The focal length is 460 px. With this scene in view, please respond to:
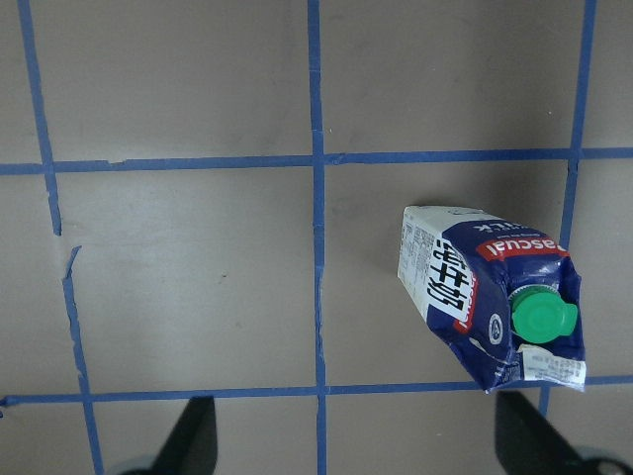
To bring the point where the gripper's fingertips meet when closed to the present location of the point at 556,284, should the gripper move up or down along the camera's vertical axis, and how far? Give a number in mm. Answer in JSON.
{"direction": "up", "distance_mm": 30}

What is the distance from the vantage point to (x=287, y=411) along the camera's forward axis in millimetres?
491

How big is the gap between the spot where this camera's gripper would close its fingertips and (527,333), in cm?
14.6

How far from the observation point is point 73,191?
42.4cm

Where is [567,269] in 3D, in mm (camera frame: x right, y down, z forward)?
(144, 19, 266)

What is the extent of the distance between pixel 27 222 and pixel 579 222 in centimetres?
52.5

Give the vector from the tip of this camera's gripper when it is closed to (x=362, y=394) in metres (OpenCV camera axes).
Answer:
(0.035, 0.108, 0.327)

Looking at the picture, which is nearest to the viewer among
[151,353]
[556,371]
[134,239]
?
[556,371]

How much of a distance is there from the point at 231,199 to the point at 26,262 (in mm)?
209

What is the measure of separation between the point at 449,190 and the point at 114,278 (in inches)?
13.08

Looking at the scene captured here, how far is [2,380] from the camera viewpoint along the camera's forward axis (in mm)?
473

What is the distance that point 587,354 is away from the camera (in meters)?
0.482

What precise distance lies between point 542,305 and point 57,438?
0.503m

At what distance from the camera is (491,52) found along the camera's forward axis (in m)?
0.401

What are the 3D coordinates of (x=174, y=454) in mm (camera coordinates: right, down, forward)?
(-35, 53, 111)

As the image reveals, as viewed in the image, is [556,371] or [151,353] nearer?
[556,371]

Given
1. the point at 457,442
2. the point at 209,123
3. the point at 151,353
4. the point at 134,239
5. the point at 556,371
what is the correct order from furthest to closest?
the point at 457,442 → the point at 151,353 → the point at 134,239 → the point at 209,123 → the point at 556,371

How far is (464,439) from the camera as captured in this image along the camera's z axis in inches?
19.92

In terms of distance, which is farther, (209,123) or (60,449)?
(60,449)

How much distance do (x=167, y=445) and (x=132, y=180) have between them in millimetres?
351

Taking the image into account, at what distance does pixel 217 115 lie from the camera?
40.9 centimetres

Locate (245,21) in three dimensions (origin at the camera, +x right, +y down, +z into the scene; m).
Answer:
(-0.062, -0.183, 0.390)

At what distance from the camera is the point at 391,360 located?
478mm

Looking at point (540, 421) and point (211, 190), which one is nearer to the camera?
point (540, 421)

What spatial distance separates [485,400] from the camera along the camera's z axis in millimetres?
493

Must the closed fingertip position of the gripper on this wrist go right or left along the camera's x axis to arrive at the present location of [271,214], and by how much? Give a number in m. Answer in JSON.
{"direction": "left", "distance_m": 0.056}

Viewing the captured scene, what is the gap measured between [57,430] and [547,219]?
21.65 inches
